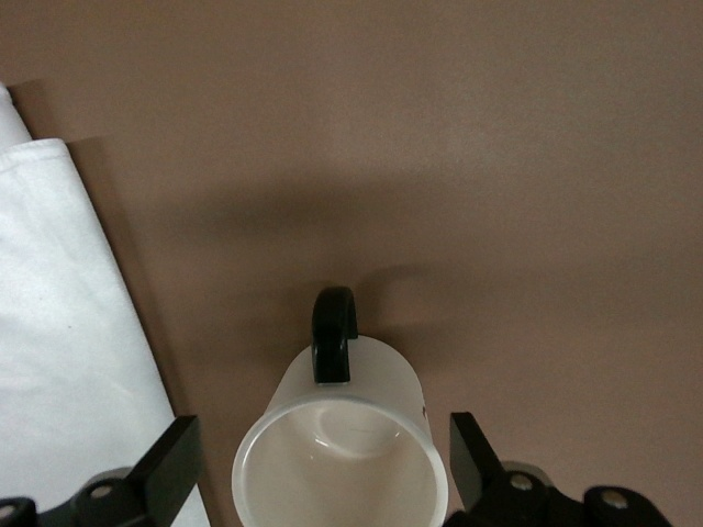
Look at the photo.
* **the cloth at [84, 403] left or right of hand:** left
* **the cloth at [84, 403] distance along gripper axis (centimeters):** 11
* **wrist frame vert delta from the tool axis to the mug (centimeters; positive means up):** -7
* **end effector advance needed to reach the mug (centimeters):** 10
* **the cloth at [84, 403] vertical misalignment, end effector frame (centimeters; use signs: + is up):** -4
